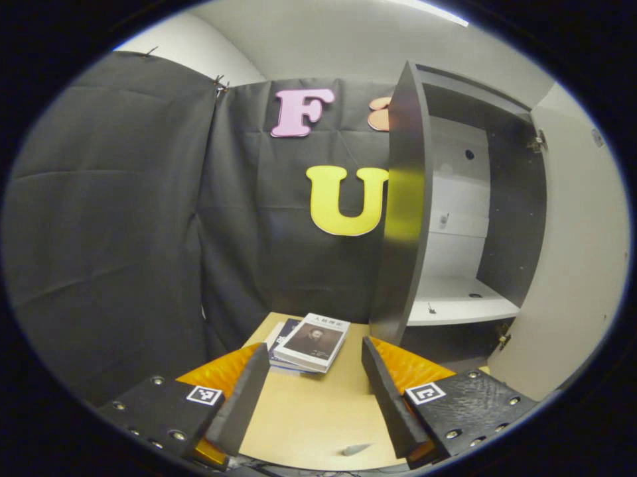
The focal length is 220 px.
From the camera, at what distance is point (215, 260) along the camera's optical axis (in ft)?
0.753

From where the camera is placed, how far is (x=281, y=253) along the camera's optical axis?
227 millimetres

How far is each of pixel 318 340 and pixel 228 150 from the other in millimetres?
250

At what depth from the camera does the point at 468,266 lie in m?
0.152

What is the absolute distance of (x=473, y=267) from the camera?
0.151 metres

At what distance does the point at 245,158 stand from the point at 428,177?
8.17 inches

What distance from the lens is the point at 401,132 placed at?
0.112m

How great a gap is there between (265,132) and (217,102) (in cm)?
11.1

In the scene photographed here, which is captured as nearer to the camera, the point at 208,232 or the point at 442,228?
the point at 442,228

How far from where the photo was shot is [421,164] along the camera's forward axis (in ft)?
0.276

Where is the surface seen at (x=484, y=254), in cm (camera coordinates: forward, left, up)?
(14.4, -14.6, -1.5)

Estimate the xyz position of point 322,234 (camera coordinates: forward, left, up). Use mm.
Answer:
(219, -4, 4)

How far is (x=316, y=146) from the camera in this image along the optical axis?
0.704ft

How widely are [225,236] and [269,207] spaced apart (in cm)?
6.3

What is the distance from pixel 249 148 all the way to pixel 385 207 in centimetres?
17.1

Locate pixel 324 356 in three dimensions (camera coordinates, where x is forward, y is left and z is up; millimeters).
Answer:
(134, -5, -99)

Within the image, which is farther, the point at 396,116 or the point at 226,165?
the point at 226,165

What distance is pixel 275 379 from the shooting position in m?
0.134

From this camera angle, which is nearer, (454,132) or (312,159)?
(454,132)

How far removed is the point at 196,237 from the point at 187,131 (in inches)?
5.88

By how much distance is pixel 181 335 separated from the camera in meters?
0.189
